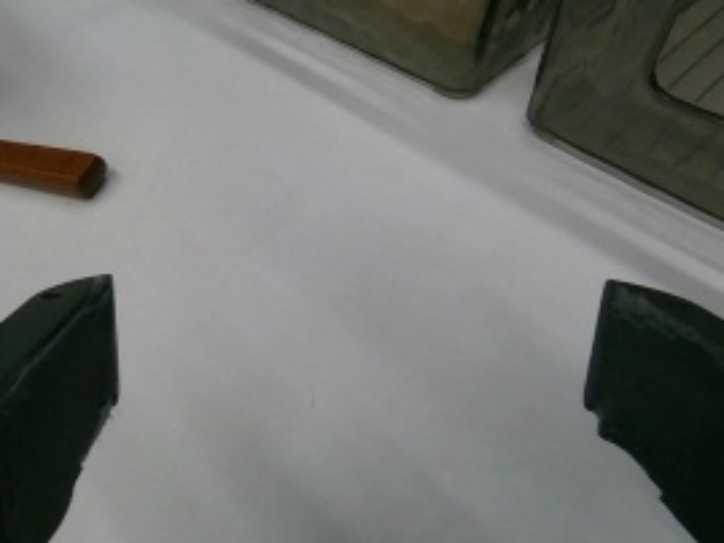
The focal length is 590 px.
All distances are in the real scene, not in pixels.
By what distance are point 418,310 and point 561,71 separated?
3.51 inches

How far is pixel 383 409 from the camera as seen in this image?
14.8 cm

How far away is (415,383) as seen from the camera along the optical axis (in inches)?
6.00

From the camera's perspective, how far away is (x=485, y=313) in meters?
0.165

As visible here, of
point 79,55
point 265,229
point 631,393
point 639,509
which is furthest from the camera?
point 79,55

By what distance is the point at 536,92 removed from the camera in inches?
7.88

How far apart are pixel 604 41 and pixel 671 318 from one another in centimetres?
11.8

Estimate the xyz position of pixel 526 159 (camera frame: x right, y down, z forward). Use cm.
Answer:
(5.4, -3.7, 20.2)

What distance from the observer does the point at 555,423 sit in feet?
0.478

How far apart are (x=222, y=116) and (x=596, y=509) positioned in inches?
6.95

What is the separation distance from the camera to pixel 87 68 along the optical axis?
24.7 cm

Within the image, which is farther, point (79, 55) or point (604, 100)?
point (79, 55)

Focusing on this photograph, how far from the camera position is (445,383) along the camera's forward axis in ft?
0.500

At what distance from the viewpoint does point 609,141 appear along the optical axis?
191 millimetres

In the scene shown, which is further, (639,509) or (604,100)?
(604,100)

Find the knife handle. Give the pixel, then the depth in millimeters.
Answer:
(6, 162), 197 millimeters

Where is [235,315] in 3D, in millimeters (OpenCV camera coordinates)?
(-37, 13, 166)

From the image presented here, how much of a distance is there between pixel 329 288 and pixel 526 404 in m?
0.061
